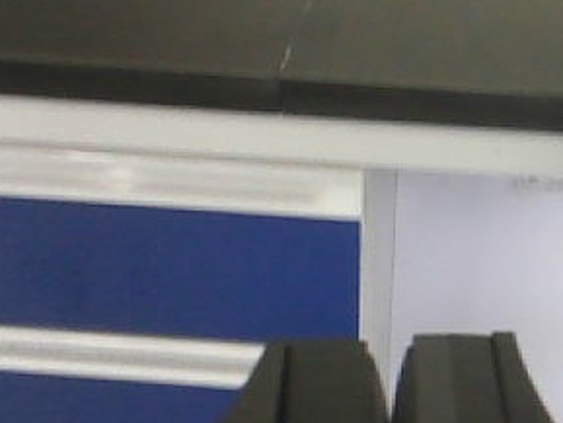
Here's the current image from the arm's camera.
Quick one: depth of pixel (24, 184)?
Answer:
24.4 inches.
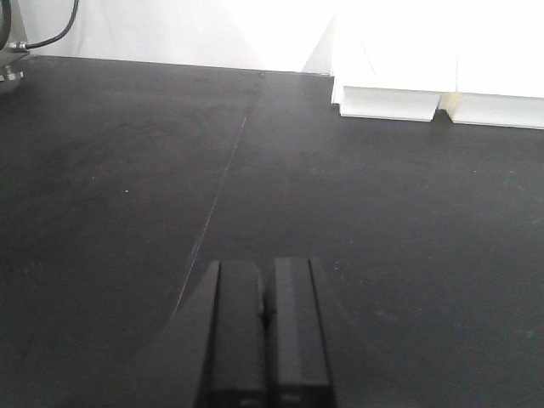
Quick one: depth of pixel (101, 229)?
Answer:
15.3 inches.
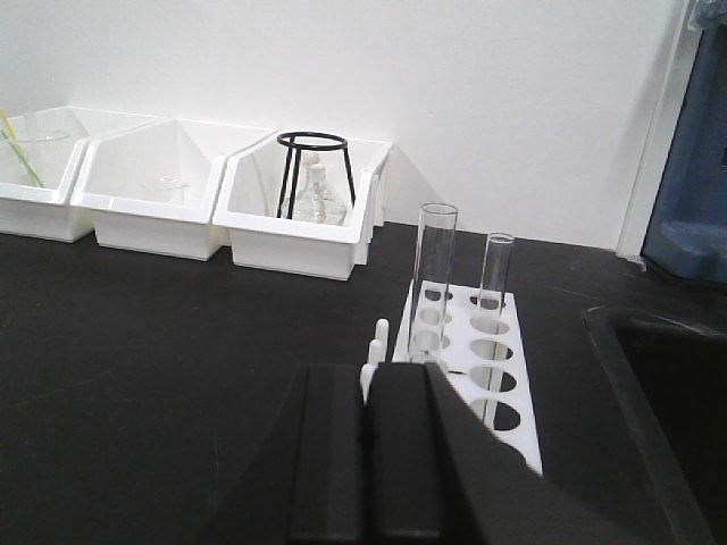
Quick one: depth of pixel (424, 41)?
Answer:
27.6 inches.
